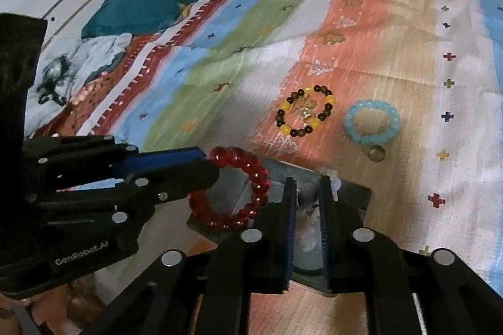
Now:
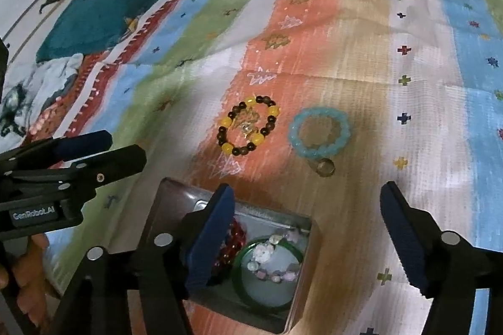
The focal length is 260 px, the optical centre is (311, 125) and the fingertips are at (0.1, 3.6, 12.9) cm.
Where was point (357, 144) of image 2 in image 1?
[405, 136]
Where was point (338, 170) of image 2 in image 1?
[387, 157]
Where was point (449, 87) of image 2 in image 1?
[488, 94]
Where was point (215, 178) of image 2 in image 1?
[271, 155]
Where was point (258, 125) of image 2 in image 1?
[315, 111]
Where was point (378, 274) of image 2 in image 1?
[419, 251]
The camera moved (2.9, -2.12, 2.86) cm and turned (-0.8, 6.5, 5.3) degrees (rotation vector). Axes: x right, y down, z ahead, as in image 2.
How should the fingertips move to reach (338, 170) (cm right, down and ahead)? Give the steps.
Match in image 1: (387, 157)
Lens distortion: small
Corrected for the turn = (387, 157) rotated by (0.8, -6.5, -5.3) degrees = (358, 147)
Disparity in y = 147 - 170 = -23 px
Pixels from centre = 147 - 125 = 22 px
Depth = (focal length * move down - pixels from centre * move ahead) / disparity = (260 * (-2.12) - 22 * 2.86) / (-23) = (-551.2 - 62.92) / (-23) = -614.12 / (-23) = 26.7 cm
Right of the camera = (x - centre x) * depth / focal length = (338 - 311) * 26.7 / 260 = 2.8 cm
Down from the camera = (y - centre y) * depth / focal length = (170 - 125) * 26.7 / 260 = 4.6 cm
From the fingertips = (right, down, depth) - fingertips = (2.8, 4.6, 26.7) - (0.1, 3.6, 12.9) = (2.7, 1.0, 13.8) cm
If I closed now, would that point be between the fingertips? no
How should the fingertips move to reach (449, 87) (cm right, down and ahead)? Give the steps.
Match in image 1: (488, 94)
Lens distortion: too large to triangulate
Depth by eye ≈ 29.6 cm
Right of the camera ≈ 17.7 cm
Down from the camera ≈ -4.8 cm
From the fingertips = (right, down, depth) - fingertips = (17.7, -4.8, 29.6) - (0.1, 3.6, 12.9) = (17.6, -8.4, 16.7) cm
If I closed now, would that point be between the fingertips? no
